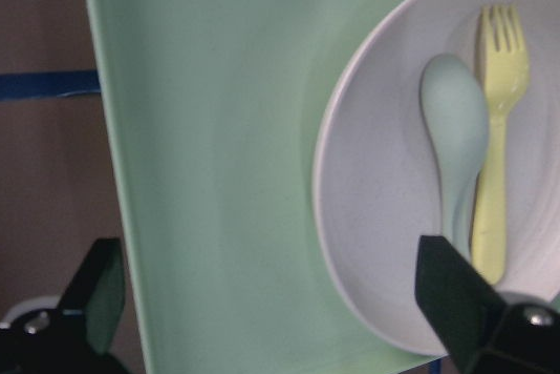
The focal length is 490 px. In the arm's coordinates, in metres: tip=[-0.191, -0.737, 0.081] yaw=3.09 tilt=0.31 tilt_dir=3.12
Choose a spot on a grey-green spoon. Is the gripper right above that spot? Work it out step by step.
Grey-green spoon: pixel (451, 95)
Where the gripper would land: (217, 192)
Offset right in the image ≈ 0.116 m
Offset up in the image ≈ 0.039 m
Image right, in the arm's axes = (cos(yaw), sin(yaw)) = (cos(3.09), sin(3.09)) = (-0.999, 0.052)
Image up, in the arm's axes = (-sin(yaw), cos(yaw)) = (-0.052, -0.999)
Move = offset right · image right + offset up · image up = 0.116 · (-0.999, 0.052) + 0.039 · (-0.052, -0.999) = (-0.118, -0.033) m
Target = tip + move = (-0.191, -0.737) + (-0.118, -0.033) = (-0.309, -0.770) m
Distance to move = √((-0.118)² + (-0.033)²) = 0.123 m
Lined up (within 0.02 m)? 0.123 ≥ 0.02, so no
